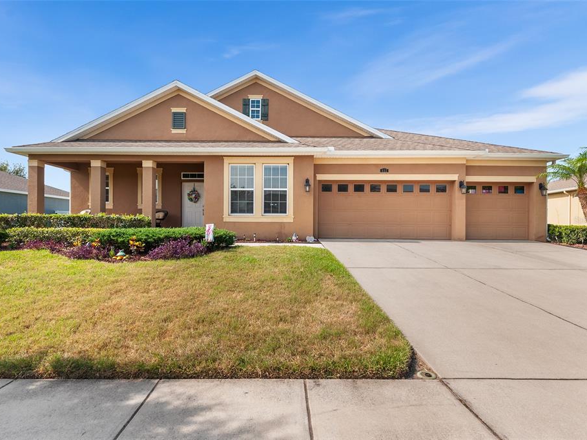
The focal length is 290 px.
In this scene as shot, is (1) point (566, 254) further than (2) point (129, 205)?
No

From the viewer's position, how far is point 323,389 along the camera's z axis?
109 inches

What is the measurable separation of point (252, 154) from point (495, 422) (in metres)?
9.79

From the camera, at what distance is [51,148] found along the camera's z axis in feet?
33.6

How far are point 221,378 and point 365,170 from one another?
10.8m

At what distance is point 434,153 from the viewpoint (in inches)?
471

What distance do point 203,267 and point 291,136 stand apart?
9965mm

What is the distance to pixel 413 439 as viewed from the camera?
7.18 feet

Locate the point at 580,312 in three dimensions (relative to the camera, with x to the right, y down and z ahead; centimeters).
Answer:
(457, 148, 486)

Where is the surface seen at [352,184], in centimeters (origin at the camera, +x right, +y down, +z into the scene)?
(248, -150, 1251)

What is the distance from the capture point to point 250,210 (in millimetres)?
11113

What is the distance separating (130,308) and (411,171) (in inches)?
450

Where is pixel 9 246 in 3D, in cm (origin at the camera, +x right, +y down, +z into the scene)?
(-848, 80, 828)

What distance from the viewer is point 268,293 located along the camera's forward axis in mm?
4947

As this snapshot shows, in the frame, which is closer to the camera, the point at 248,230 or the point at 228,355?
the point at 228,355

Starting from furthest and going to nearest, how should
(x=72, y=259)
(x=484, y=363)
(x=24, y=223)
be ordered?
(x=24, y=223) > (x=72, y=259) > (x=484, y=363)

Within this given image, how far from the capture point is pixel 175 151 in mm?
10501

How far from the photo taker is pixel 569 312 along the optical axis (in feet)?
15.9

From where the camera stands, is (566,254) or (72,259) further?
(566,254)

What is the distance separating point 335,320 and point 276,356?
1.17m

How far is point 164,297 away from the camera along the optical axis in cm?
465

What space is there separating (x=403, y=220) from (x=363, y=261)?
18.0 feet

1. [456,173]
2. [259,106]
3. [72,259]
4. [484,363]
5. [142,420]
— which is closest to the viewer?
[142,420]
